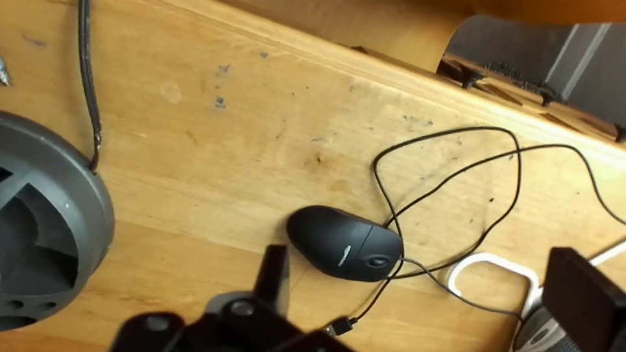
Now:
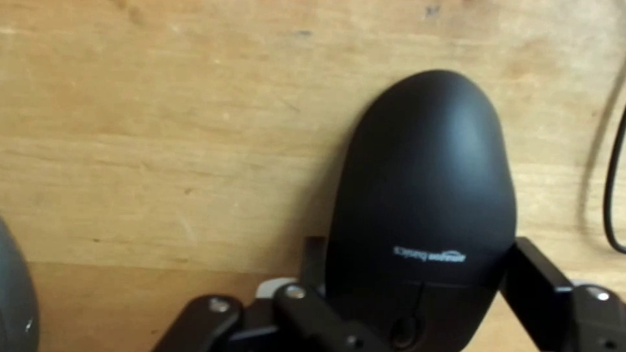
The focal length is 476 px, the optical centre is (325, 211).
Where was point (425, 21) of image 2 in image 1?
[303, 166]
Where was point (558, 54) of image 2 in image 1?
[349, 186]
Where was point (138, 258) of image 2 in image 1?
[165, 227]
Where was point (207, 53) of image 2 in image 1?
[219, 159]
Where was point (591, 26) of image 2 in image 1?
[361, 180]
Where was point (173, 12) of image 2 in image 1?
[210, 143]
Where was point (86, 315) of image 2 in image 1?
[133, 246]
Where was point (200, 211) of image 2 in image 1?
[198, 214]
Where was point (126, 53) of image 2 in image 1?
[187, 152]
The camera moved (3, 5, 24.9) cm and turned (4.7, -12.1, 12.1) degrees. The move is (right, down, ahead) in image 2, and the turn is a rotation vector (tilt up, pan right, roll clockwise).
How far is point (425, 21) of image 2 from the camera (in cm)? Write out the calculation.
In image 1: (303, 166)
Lens distortion: small
Corrected for the turn = (303, 166) rotated by (-4.7, 12.1, -12.1) degrees = (399, 200)
Shift in y = 200 - 21 = 179 px
Pixels from centre = 200 - 211 = -11 px
Depth = (focal length * move down - pixels from centre * move ahead) / shift = (476 * 5 - (-11) * 24.9) / 179 = (2380 - (-273.9)) / 179 = 2653.9 / 179 = 14.8 cm
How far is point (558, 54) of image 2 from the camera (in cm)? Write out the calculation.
In image 1: (349, 186)
Lens distortion: small
Corrected for the turn = (349, 186) rotated by (-4.7, 12.1, -12.1) degrees = (450, 209)
Shift in y = 209 - 54 = 155 px
Pixels from centre = 209 - 211 = -2 px
Depth = (focal length * move down - pixels from centre * move ahead) / shift = (476 * 5 - (-2) * 24.9) / 155 = (2380 - (-49.8)) / 155 = 2429.8 / 155 = 15.7 cm
